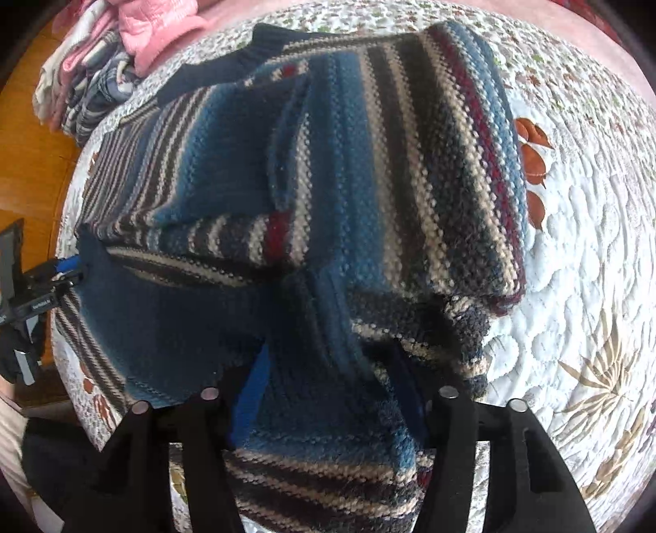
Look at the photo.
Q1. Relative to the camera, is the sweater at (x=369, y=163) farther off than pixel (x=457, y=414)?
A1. yes

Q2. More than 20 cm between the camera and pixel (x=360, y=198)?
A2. no

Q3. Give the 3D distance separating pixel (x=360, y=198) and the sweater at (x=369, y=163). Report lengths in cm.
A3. Close to 1.8 cm.

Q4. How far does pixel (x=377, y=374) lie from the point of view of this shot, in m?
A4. It's 0.109 m away.

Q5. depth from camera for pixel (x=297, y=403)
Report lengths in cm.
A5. Estimated at 11.0 cm.

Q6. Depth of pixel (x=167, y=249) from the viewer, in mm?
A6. Roughly 148 mm from the viewpoint.

